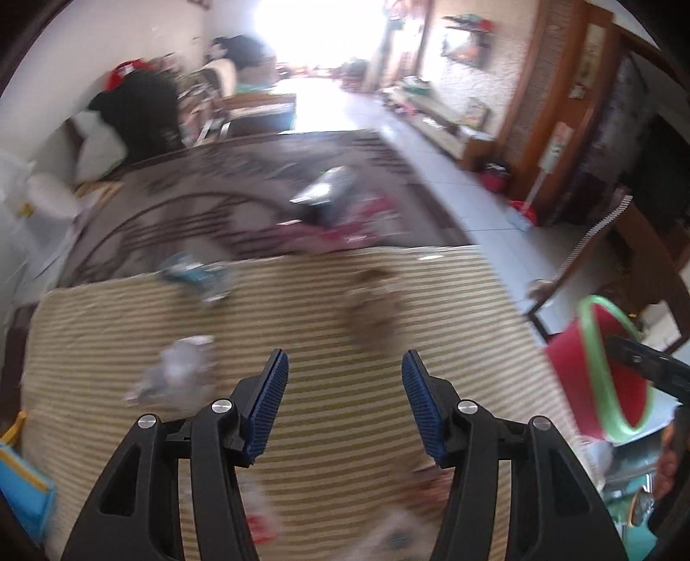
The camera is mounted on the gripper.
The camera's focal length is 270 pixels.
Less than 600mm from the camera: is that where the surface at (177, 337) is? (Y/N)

Y.

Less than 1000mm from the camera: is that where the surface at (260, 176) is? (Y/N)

Y.

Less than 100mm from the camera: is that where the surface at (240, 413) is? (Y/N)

Y.

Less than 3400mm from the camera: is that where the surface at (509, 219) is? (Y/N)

Y.

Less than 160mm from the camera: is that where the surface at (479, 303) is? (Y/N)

N.

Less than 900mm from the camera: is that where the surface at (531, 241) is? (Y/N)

N.

